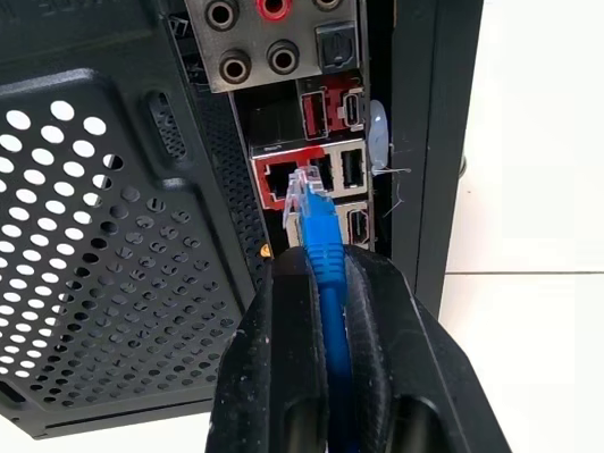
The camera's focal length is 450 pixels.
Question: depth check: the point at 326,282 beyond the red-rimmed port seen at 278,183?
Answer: no

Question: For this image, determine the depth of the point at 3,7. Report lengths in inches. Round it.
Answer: Roughly 3 in from the viewpoint.

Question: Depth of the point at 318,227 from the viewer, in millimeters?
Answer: I'd estimate 95 mm.

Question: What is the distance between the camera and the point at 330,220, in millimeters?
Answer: About 97 mm.

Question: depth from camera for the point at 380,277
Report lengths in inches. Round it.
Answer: 3 in from the camera.

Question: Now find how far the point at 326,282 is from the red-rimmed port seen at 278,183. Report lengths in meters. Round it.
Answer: ~0.05 m

